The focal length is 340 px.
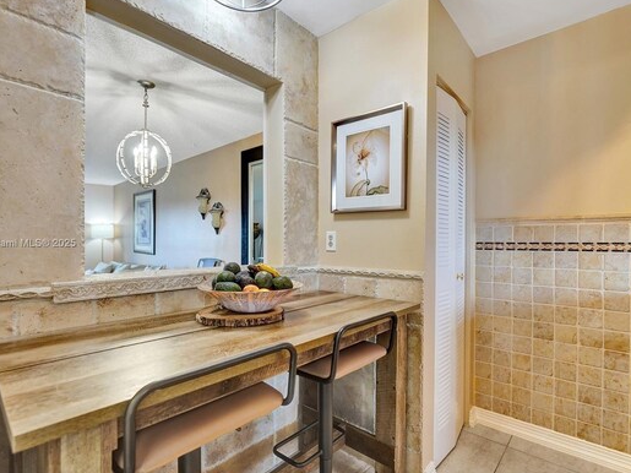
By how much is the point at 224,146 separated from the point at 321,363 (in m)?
3.49

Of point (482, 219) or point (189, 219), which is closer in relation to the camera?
point (482, 219)

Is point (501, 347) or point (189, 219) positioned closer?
point (501, 347)

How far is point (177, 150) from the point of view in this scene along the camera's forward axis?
456 centimetres

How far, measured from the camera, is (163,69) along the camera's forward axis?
244cm

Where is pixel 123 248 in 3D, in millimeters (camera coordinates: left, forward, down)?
(3886, 6795, 240)

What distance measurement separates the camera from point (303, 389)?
6.29 feet

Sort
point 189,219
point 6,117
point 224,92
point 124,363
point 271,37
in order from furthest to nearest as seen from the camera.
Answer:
point 189,219
point 224,92
point 271,37
point 6,117
point 124,363

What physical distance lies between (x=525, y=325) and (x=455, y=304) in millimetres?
515

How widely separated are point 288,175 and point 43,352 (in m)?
1.33

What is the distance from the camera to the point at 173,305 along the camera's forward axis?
1412 millimetres

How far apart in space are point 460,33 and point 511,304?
1.69m

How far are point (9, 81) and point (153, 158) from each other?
7.66 ft

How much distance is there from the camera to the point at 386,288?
1761 mm

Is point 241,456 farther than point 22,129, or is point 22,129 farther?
point 241,456

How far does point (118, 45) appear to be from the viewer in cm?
214

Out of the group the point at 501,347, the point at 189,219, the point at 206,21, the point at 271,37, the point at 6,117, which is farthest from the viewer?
the point at 189,219

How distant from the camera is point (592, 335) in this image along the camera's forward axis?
75.5 inches

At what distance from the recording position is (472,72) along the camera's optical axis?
231 centimetres

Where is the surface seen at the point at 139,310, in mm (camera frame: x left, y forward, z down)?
(686, 1303, 289)

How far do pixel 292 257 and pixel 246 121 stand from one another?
6.83 feet

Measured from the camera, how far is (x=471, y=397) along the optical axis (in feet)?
7.52

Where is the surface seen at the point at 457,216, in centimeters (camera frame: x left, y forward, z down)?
(-84, 204, -12)
